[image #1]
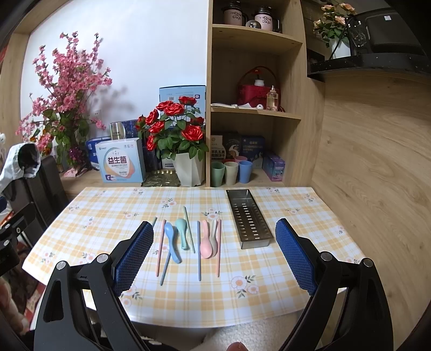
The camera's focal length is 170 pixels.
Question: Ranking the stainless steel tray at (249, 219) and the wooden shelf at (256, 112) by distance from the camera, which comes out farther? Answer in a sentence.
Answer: Of the pair the stainless steel tray at (249, 219) and the wooden shelf at (256, 112), the one farther out is the wooden shelf.

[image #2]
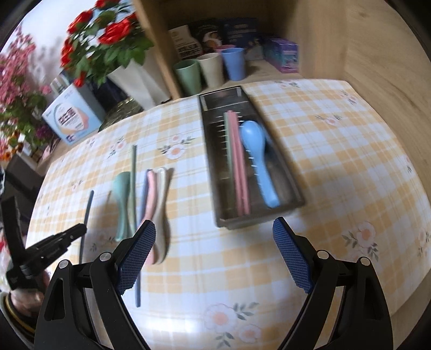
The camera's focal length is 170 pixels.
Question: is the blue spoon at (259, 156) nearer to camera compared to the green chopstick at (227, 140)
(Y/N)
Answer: Y

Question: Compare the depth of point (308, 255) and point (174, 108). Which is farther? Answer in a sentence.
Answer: In this photo, of point (308, 255) and point (174, 108), the more distant one is point (174, 108).

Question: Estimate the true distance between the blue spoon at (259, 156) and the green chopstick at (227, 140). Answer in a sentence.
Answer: The blue spoon at (259, 156) and the green chopstick at (227, 140) are 2.8 inches apart.

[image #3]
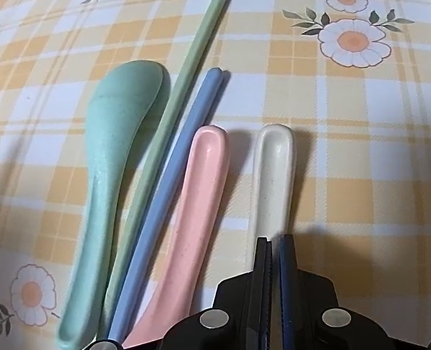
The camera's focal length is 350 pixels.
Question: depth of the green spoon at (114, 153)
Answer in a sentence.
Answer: Along the camera's viewing axis, the green spoon at (114, 153) is 6.0 inches out.

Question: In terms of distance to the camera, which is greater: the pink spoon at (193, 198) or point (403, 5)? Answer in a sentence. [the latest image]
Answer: Of the pink spoon at (193, 198) and point (403, 5), the one with the larger depth is point (403, 5).

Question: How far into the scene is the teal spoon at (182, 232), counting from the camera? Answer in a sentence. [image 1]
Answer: The depth of the teal spoon at (182, 232) is 19.1 inches.

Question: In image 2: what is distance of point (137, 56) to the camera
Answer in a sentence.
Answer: The distance between the lens and point (137, 56) is 10.2 inches.

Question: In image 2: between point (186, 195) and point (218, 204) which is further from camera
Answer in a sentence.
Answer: Of point (186, 195) and point (218, 204), the one farther from the camera is point (186, 195).

